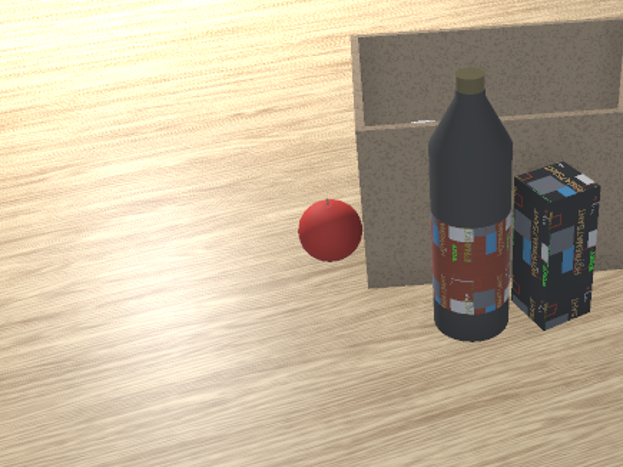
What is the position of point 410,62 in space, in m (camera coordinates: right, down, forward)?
(0.140, -0.243, 1.238)

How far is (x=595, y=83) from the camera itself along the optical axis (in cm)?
124.8

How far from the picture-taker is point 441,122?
35.05 inches

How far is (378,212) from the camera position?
1.037 metres

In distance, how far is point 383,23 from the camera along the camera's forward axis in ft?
6.170

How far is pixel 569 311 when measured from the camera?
99.7 centimetres

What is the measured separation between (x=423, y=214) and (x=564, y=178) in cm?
17.8

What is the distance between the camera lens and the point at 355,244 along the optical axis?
112.9 cm

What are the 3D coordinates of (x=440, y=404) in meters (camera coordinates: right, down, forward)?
(0.135, 0.179, 0.919)

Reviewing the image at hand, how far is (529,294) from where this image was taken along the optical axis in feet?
3.285

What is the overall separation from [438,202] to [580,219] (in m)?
0.159

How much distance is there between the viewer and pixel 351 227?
43.96 inches

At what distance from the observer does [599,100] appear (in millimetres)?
1263

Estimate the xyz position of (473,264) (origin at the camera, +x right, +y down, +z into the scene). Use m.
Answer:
(0.174, 0.033, 0.935)
